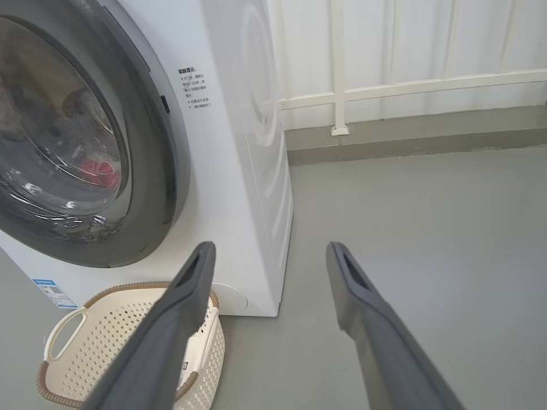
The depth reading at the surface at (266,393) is 19 inches.
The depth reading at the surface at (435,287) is 24 inches.
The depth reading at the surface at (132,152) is 14 inches.
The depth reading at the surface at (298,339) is 22 inches.
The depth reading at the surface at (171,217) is 16 inches.
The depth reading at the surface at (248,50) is 18 inches.
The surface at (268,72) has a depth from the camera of 24 inches.
